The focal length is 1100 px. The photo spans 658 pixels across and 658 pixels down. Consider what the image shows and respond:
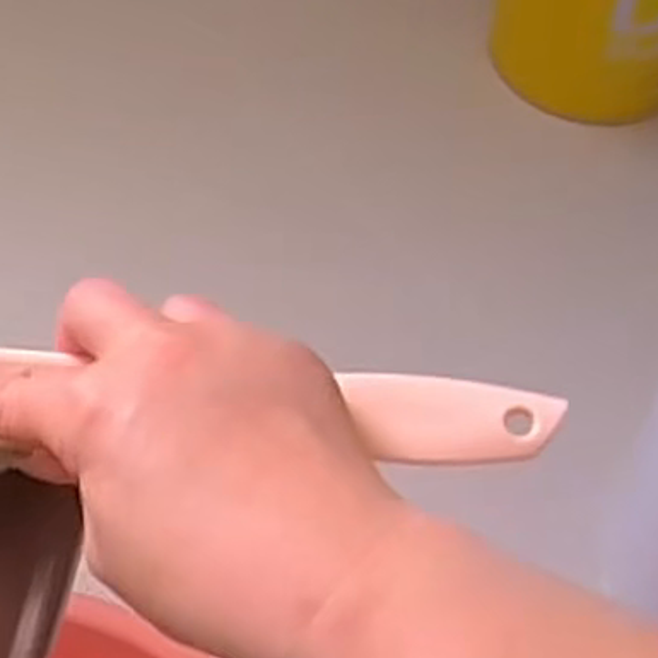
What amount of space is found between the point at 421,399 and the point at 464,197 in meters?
0.784

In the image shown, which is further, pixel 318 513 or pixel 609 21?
pixel 609 21

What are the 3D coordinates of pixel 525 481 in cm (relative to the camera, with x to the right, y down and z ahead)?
(16.7, 13.0, 94.2)

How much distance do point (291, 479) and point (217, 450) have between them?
2.0cm

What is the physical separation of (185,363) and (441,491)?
0.701 meters

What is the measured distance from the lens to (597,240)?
1.009 meters

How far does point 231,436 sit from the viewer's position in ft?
0.918

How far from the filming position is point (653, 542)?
0.734 metres

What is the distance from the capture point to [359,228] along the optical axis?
3.697ft

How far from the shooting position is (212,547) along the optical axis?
0.264m

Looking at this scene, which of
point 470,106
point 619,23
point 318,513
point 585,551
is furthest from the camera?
point 470,106

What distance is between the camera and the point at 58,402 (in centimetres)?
29.1

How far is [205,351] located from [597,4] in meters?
0.836

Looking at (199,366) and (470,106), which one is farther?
(470,106)

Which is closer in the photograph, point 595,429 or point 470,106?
point 595,429

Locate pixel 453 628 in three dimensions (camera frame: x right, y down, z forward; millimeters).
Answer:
(28, 67, 248)

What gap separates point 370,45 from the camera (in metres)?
1.187

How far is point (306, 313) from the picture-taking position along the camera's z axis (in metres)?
1.116

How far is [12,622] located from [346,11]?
38.27 inches

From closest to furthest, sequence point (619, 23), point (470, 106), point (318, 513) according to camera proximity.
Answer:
point (318, 513) < point (619, 23) < point (470, 106)

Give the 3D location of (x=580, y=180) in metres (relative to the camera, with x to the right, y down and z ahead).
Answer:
(0.238, -0.141, 1.043)

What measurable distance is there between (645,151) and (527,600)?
0.844 metres

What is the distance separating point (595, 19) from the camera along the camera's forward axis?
1033 mm
